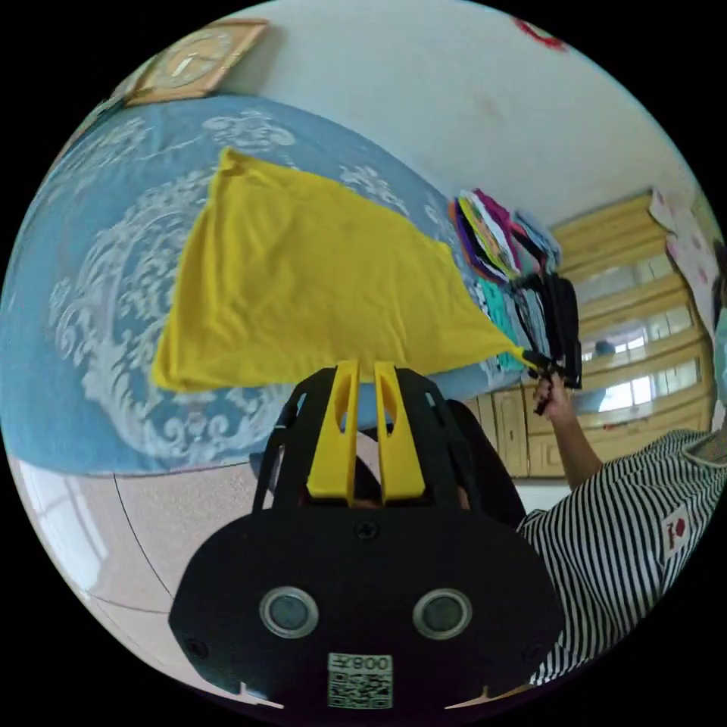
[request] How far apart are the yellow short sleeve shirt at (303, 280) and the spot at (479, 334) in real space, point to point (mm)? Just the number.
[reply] 621
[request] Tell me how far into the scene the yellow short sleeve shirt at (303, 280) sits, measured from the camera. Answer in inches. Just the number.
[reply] 14.0
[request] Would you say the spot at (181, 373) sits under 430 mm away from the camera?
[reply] yes
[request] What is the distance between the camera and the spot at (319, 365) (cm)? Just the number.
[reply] 34.8
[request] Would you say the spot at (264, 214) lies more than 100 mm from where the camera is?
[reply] yes
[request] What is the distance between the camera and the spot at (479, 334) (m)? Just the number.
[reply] 0.694
